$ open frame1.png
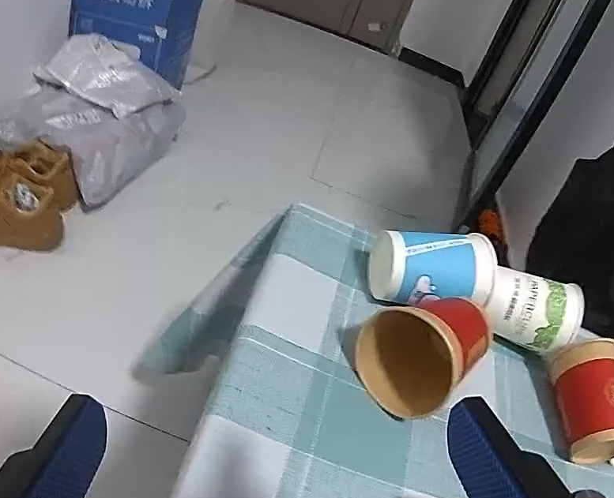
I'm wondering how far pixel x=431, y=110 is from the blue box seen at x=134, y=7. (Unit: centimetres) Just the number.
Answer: 129
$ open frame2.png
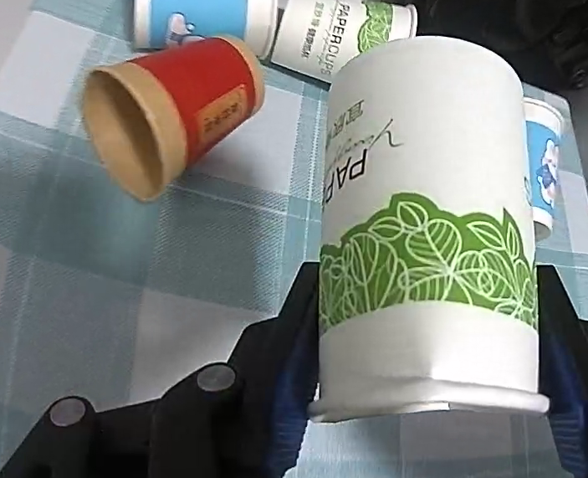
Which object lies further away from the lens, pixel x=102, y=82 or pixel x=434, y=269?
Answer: pixel x=102, y=82
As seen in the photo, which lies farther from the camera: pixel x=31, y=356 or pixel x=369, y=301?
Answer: pixel x=31, y=356
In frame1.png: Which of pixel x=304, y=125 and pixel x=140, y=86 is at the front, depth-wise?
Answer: pixel x=140, y=86
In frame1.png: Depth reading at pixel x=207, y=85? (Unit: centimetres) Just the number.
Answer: 145
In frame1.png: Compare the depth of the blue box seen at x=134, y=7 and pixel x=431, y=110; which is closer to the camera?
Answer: blue box seen at x=134, y=7
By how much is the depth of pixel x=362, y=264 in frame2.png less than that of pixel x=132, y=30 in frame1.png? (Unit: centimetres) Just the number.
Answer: 95
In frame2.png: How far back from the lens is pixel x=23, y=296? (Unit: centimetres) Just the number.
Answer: 23
